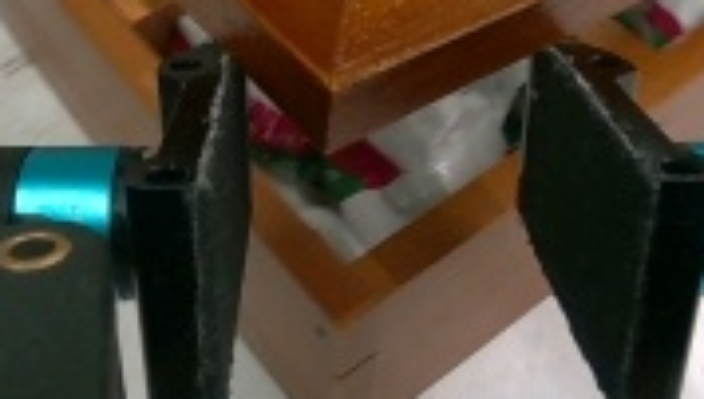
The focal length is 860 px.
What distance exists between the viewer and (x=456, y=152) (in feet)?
0.411

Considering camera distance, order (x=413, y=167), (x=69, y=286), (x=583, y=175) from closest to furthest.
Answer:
(x=69, y=286) → (x=583, y=175) → (x=413, y=167)

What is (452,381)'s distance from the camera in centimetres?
15.6

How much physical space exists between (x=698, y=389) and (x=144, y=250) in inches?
4.68

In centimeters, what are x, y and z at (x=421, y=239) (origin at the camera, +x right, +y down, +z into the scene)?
(0.9, 0.5, 11.2)

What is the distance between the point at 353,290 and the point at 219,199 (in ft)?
0.104

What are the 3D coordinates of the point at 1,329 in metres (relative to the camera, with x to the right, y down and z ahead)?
(-0.026, 0.010, 0.063)

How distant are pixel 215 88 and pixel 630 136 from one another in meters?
0.042

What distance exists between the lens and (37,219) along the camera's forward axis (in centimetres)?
8.0

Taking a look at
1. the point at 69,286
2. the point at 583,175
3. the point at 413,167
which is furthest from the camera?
the point at 413,167

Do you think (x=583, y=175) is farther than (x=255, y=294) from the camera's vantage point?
No

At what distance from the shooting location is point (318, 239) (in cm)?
11.1

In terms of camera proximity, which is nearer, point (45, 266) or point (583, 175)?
point (45, 266)

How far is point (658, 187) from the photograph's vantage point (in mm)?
77

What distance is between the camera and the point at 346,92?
0.285 ft

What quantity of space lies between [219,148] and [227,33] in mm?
22

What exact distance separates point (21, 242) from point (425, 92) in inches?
1.80

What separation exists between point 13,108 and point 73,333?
14.0cm

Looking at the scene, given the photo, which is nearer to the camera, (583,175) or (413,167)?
(583,175)

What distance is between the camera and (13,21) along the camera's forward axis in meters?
0.184

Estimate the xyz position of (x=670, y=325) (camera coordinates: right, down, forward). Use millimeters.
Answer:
(30, 12, 83)

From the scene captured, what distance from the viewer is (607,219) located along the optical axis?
87mm

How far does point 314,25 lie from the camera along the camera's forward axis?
9.1cm
